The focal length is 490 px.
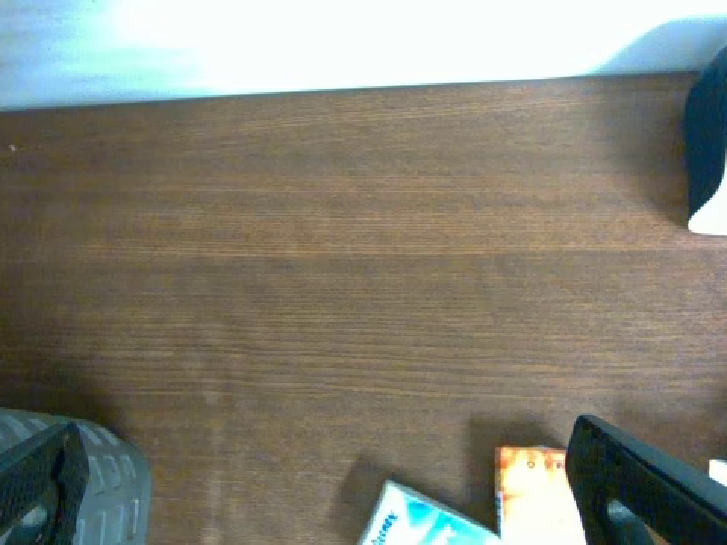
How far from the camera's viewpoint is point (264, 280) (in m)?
0.381

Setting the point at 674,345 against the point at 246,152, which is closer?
the point at 674,345

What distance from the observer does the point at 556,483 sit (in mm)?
305

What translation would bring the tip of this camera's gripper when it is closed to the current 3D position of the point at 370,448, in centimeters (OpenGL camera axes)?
(1.2, -8.9, -24.9)

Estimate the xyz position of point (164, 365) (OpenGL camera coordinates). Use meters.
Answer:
(-0.153, -0.071, -0.367)

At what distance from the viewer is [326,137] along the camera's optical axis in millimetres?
412

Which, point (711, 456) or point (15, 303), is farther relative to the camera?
point (15, 303)

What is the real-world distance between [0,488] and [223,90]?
41.2 centimetres

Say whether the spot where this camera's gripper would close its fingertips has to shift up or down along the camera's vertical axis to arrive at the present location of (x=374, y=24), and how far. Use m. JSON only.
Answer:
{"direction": "up", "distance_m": 0.214}

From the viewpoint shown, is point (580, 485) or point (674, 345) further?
point (674, 345)

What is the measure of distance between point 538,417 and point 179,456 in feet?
0.839

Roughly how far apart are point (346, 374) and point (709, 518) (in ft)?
0.994

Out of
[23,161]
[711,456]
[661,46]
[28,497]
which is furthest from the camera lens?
[23,161]

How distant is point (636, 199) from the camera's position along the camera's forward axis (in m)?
0.383

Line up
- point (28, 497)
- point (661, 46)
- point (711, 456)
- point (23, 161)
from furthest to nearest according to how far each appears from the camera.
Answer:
1. point (23, 161)
2. point (661, 46)
3. point (711, 456)
4. point (28, 497)

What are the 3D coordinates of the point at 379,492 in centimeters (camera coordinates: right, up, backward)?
(1.0, -15.0, -33.6)

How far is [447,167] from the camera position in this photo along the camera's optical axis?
0.399 meters

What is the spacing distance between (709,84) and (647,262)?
127 millimetres

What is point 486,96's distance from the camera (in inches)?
16.29

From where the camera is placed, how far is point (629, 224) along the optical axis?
0.378m

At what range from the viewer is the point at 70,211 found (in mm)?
407

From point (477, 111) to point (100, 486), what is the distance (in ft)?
1.246

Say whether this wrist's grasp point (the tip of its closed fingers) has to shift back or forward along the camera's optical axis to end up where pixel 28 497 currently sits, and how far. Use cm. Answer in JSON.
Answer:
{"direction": "back", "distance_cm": 1.9}

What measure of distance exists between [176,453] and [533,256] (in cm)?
30.1

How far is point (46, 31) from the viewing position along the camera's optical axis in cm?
35.8

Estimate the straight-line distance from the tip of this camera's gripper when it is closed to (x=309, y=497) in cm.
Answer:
27.2

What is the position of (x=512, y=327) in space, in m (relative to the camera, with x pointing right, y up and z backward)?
(0.107, -0.040, -0.362)
